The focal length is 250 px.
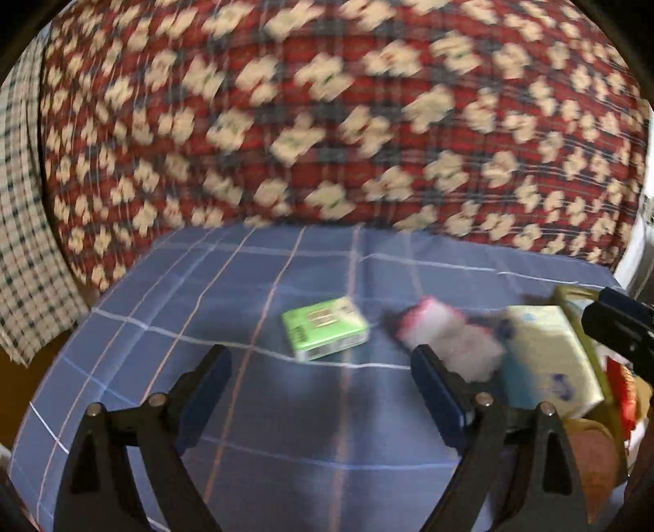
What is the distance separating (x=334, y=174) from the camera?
0.363m

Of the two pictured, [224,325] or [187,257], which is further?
[187,257]

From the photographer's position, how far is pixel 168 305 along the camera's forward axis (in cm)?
27.1

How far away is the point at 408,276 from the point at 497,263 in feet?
0.630

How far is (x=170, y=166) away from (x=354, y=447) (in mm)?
507

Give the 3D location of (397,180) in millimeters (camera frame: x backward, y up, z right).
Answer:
(-360, 158, 122)

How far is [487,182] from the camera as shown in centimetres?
33.9

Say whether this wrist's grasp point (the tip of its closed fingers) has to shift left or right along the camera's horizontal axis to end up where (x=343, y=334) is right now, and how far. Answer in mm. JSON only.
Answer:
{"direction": "right", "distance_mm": 21}

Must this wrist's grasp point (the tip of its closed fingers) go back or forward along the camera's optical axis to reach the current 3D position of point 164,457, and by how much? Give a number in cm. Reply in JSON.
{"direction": "back", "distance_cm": 8.7}

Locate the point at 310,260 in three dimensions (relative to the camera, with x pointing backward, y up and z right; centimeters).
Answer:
(-35.0, 2.7, -1.3)

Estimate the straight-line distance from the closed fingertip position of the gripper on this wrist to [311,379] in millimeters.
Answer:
87

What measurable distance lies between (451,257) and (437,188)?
116 mm

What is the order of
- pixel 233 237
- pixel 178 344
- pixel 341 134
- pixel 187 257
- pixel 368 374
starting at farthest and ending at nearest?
pixel 233 237 > pixel 187 257 > pixel 341 134 > pixel 178 344 > pixel 368 374

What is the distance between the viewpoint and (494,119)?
26.3 cm

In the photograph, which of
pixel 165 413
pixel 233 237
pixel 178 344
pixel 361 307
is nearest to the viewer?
pixel 165 413

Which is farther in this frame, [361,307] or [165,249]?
[165,249]

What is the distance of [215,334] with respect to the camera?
0.780ft

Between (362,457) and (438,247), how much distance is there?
344 millimetres

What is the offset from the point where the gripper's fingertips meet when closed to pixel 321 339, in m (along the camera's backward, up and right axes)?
(-0.078, -0.015, 0.001)

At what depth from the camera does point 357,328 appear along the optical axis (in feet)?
0.709

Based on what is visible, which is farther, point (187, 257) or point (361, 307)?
point (187, 257)

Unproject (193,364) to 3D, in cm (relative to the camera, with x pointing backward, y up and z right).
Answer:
(-20.6, -8.0, -12.0)

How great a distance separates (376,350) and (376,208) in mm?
257

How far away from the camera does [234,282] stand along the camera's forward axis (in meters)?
0.309

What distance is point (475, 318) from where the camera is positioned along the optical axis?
25.8cm

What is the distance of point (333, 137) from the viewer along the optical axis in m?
0.322

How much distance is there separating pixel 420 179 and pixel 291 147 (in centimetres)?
20.8
